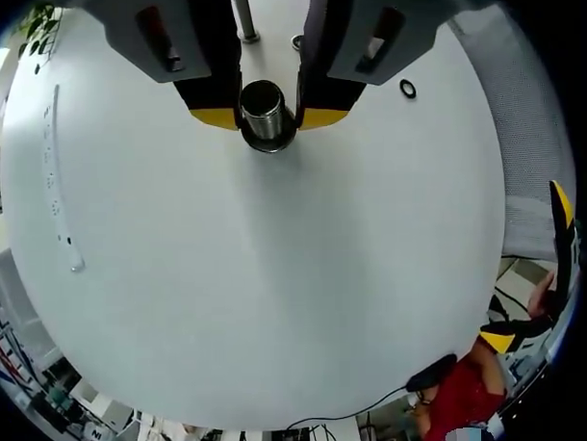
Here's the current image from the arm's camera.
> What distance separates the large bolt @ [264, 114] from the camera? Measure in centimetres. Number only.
7.6
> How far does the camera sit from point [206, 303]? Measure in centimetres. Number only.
16.7
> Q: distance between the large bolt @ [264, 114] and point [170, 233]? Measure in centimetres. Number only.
13.0
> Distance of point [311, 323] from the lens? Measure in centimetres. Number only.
17.8
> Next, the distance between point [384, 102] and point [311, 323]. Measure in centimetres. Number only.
20.7
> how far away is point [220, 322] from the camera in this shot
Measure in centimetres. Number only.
17.3
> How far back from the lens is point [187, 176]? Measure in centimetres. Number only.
14.1
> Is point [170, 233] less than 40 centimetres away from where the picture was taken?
yes
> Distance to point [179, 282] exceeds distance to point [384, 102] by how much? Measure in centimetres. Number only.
2.4
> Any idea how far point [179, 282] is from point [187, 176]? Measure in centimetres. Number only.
9.7
